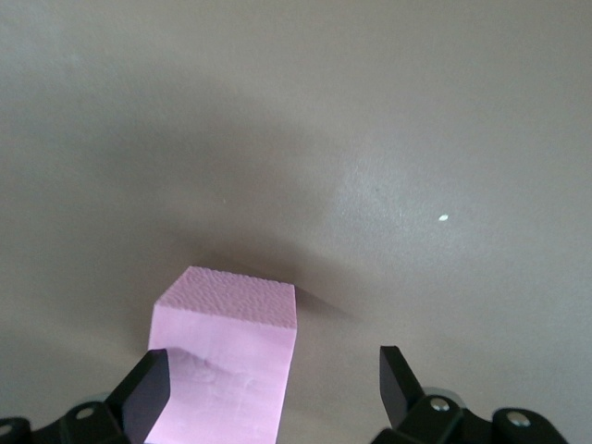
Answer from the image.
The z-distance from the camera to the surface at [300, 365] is 0.210 m.
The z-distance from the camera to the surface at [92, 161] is 0.188 m.
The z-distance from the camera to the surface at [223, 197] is 0.194 m.
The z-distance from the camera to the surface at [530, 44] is 0.188 m.
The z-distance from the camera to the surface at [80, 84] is 0.182 m.
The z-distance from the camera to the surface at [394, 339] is 0.210 m.
